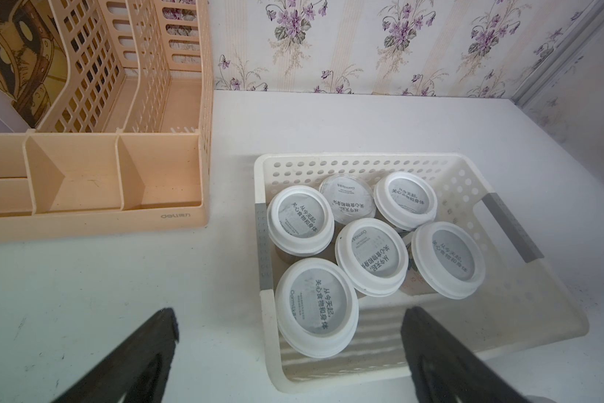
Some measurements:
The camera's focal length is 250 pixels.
Are you pointing at the white perforated basket at x=362, y=157 closely enough that the miss is under 2 inches?
Answer:
Nope.
from the fingertips, is the peach slatted file organizer at x=96, y=122 under 10 inches away
Answer:
Nope.
Depth of the white perforated basket at x=362, y=157 from the viewer in inches? A rough figure will do.
Answer:
13 inches.
